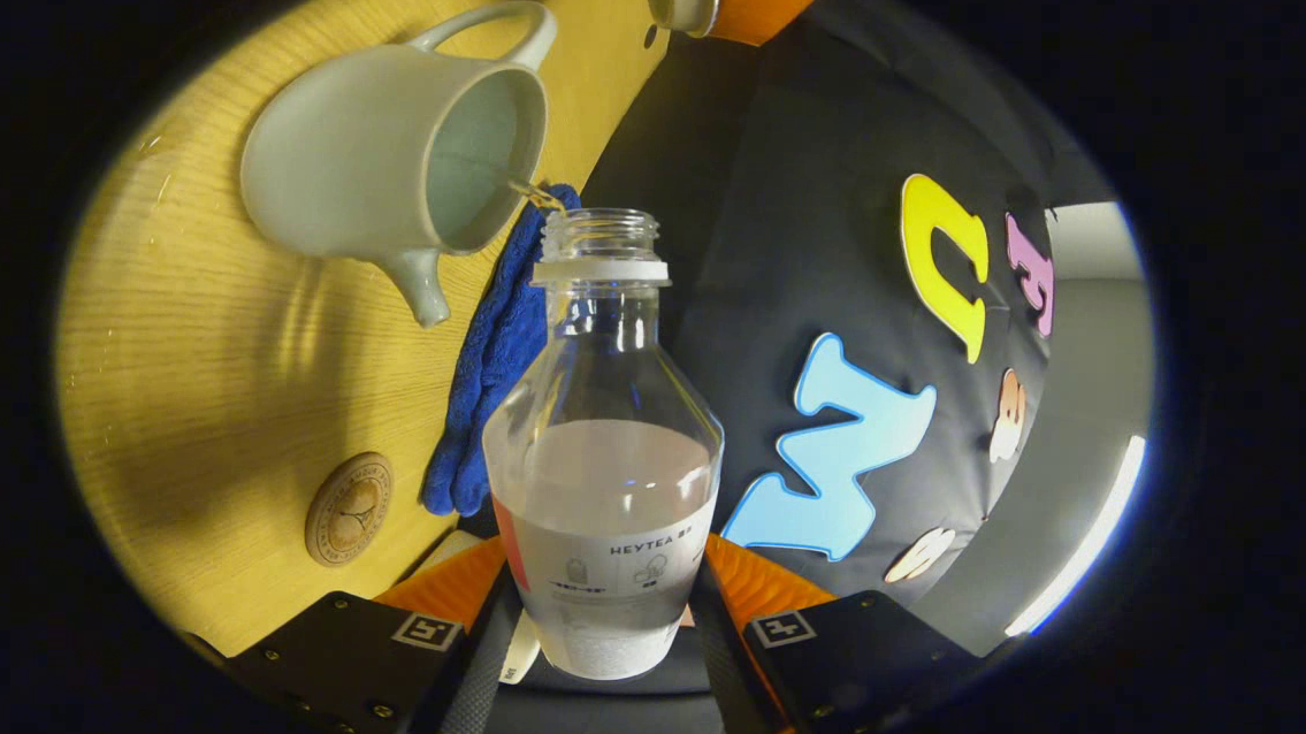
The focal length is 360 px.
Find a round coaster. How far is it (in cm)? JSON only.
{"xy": [336, 528], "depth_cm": 16.9}
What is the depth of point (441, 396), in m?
0.295
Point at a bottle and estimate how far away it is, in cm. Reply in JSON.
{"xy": [602, 434], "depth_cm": 7.1}
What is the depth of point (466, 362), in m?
0.295
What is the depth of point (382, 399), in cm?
21.0
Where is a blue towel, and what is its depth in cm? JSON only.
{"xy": [504, 342], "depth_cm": 30.2}
